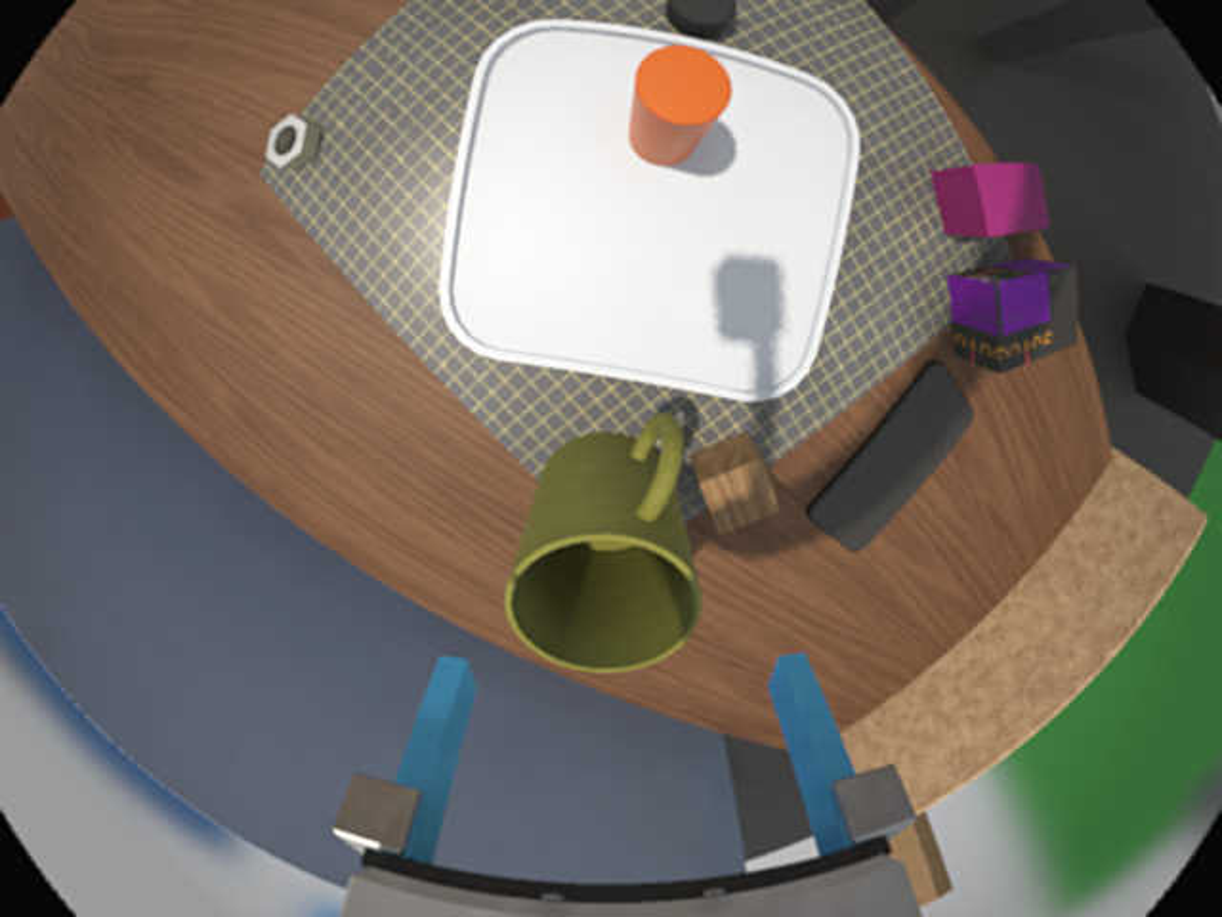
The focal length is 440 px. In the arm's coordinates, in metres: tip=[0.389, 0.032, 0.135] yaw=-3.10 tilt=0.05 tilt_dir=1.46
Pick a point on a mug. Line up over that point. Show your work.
Mug: pixel (608, 581)
Where the gripper would land: (618, 467)
Offset right in the picture ≈ -0.007 m
Offset up in the picture ≈ -0.065 m
Picture right, in the arm's axes = (cos(yaw), sin(yaw)) = (cos(-3.10), sin(-3.10)) = (-0.999, -0.042)
Picture up, in the arm's axes = (-sin(yaw), cos(yaw)) = (0.042, -0.999)
Move = offset right * picture right + offset up * picture up = -0.007 * (-0.999, -0.042) + (-0.065) * (0.042, -0.999) = (0.004, 0.065) m
Target = tip + move = (0.389, 0.032) + (0.004, 0.065) = (0.393, 0.097) m
Distance to move = sqrt(0.004^2 + 0.065^2) = 0.065 m
Lined up before moving (within 0.02 m)? 0.065 >= 0.02, so no
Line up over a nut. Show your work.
Nut: pixel (285, 138)
Where the gripper would land: (618, 467)
Offset right in the picture ≈ -0.216 m
Offset up in the picture ≈ 0.235 m
Picture right, in the arm's axes = (cos(yaw), sin(yaw)) = (cos(-3.10), sin(-3.10)) = (-0.999, -0.042)
Picture up, in the arm's axes = (-sin(yaw), cos(yaw)) = (0.042, -0.999)
Move = offset right * picture right + offset up * picture up = -0.216 * (-0.999, -0.042) + 0.235 * (0.042, -0.999) = (0.226, -0.226) m
Target = tip + move = (0.389, 0.032) + (0.226, -0.226) = (0.615, -0.194) m
Distance to move = sqrt(0.226^2 + (-0.226)^2) = 0.320 m
Lined up before moving (within 0.02 m)? 0.320 >= 0.02, so no
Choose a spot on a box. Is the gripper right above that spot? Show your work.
Box: pixel (1014, 312)
Where the gripper would land: (618, 467)
Offset right in the picture ≈ 0.246 m
Offset up in the picture ≈ 0.131 m
Picture right, in the arm's axes = (cos(yaw), sin(yaw)) = (cos(-3.10), sin(-3.10)) = (-0.999, -0.042)
Picture up, in the arm's axes = (-sin(yaw), cos(yaw)) = (0.042, -0.999)
Move = offset right * picture right + offset up * picture up = 0.246 * (-0.999, -0.042) + 0.131 * (0.042, -0.999) = (-0.240, -0.141) m
Target = tip + move = (0.389, 0.032) + (-0.240, -0.141) = (0.149, -0.109) m
Distance to move = sqrt((-0.240)^2 + (-0.141)^2) = 0.278 m
Lined up (within 0.02 m)? 0.278 >= 0.02, so no
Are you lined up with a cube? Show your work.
Cube: pixel (734, 482)
Where the gripper would land: (618, 467)
Offset right in the picture ≈ 0.064 m
Offset up in the picture ≈ 0.009 m, ignoring height (the point only appears below the landing spot because of the viewpoint)
Picture right, in the arm's axes = (cos(yaw), sin(yaw)) = (cos(-3.10), sin(-3.10)) = (-0.999, -0.042)
Picture up, in the arm's axes = (-sin(yaw), cos(yaw)) = (0.042, -0.999)
Move = offset right * picture right + offset up * picture up = 0.064 * (-0.999, -0.042) + 0.009 * (0.042, -0.999) = (-0.064, -0.012) m
Target = tip + move = (0.389, 0.032) + (-0.064, -0.012) = (0.325, 0.020) m
Distance to move = sqrt((-0.064)^2 + (-0.012)^2) = 0.065 m
Lined up (within 0.02 m)? 0.065 >= 0.02, so no
